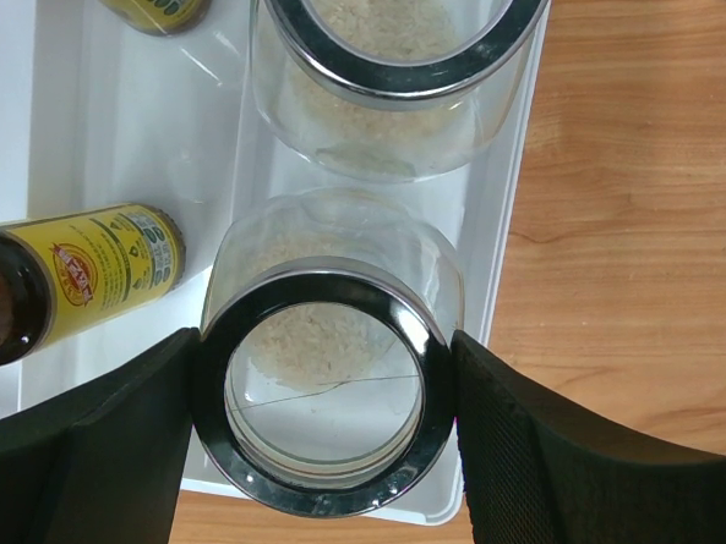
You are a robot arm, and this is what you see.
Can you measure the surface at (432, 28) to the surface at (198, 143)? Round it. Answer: 0.11 m
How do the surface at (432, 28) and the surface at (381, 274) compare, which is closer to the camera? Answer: the surface at (381, 274)
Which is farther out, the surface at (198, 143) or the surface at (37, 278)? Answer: the surface at (198, 143)
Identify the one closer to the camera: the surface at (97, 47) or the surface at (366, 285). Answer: the surface at (366, 285)
